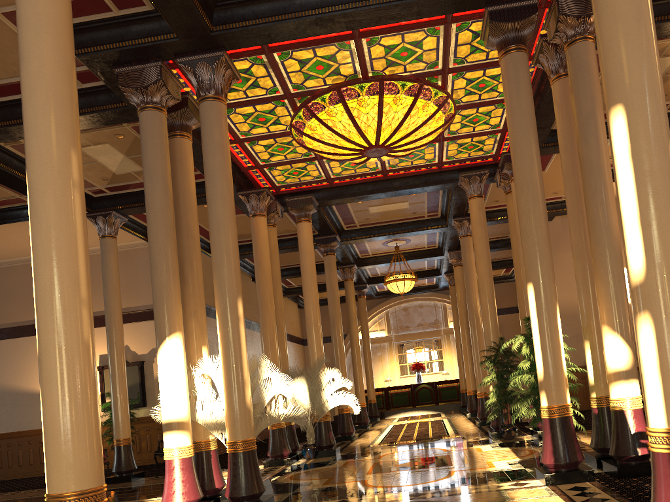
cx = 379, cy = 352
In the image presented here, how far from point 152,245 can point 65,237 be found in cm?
364

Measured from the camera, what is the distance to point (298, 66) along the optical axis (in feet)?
27.3

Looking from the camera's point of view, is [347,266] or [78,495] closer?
[78,495]

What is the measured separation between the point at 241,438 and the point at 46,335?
358cm

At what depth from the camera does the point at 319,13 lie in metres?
6.85

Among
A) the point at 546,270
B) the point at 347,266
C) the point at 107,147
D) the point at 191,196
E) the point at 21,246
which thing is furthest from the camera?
the point at 347,266

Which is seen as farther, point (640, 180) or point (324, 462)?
point (324, 462)

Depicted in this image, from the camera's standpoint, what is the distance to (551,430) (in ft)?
22.3

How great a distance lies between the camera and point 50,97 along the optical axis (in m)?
3.88

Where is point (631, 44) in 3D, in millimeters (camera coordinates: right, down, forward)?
(1537, -1920, 3542)

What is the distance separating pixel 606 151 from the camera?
695cm

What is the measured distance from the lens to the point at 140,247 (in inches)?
637

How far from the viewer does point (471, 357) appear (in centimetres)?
1993

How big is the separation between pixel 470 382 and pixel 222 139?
554 inches

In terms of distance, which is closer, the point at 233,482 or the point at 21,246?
the point at 233,482

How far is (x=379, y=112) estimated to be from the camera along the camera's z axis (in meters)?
9.19

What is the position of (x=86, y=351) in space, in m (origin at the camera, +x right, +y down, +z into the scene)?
(-1.99, 0.00, 3.86)

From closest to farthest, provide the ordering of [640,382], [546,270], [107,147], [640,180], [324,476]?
[640,180]
[546,270]
[324,476]
[107,147]
[640,382]

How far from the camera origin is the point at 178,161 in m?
8.24

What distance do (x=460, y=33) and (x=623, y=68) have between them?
520 centimetres

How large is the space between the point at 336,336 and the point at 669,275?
516 inches

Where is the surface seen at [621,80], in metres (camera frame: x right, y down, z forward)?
(1.50, -1.71, 3.57)

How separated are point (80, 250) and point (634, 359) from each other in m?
5.93
